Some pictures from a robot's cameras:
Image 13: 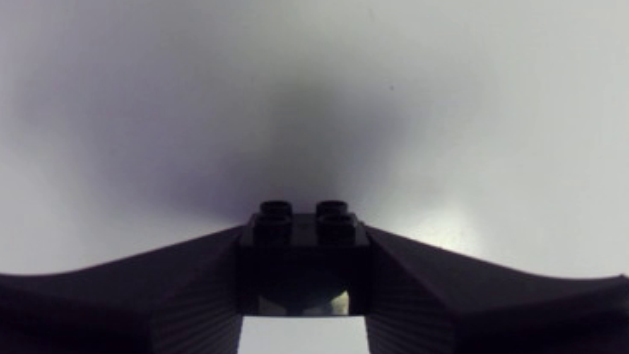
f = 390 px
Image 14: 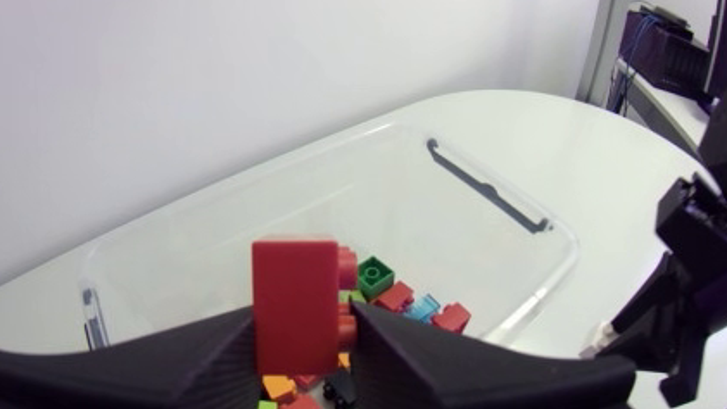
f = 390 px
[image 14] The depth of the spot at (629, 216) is 51.8 centimeters.
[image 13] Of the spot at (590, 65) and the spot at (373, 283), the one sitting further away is the spot at (590, 65).
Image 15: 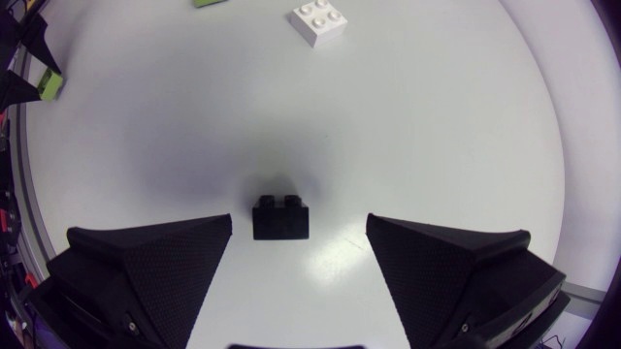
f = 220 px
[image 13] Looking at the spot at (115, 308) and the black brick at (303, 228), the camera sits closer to the spot at (115, 308).
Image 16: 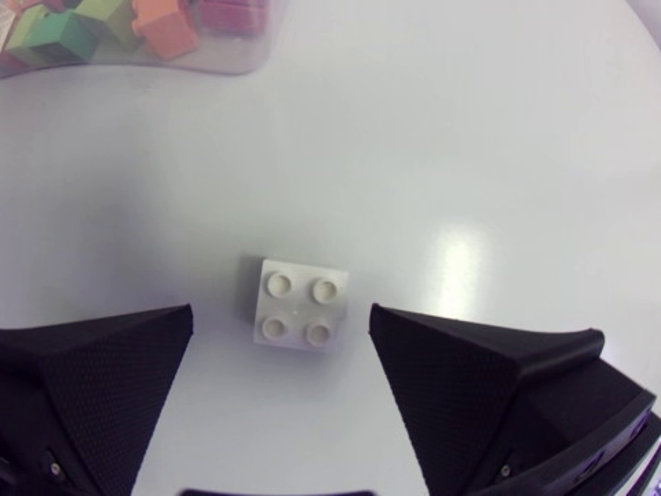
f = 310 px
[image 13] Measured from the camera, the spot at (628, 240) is 13.5 centimeters away.
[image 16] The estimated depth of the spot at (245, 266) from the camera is 12.8 centimeters.
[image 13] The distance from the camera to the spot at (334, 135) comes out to 12.6 centimeters.
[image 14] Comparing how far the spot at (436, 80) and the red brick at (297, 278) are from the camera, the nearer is the red brick at (297, 278).
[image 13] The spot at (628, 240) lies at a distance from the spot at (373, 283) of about 14.0 centimeters.
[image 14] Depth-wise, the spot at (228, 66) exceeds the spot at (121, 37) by 11.9 centimeters.
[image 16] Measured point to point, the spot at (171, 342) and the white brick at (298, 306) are 4.7 centimeters apart.
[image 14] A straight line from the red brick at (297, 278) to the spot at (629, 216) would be 61.3 centimeters long.
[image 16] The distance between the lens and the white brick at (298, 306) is 11.2 centimeters.
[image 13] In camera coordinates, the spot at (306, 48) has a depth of 12.1 centimeters.
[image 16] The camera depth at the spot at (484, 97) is 14.0 centimeters.
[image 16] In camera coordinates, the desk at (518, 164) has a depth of 14.2 centimeters.
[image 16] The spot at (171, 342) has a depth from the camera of 8.3 centimeters.
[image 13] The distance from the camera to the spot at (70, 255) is 13.1 centimeters.
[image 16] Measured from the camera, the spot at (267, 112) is 12.8 centimeters away.
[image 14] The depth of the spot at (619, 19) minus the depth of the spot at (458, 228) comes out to 35.3 centimeters.
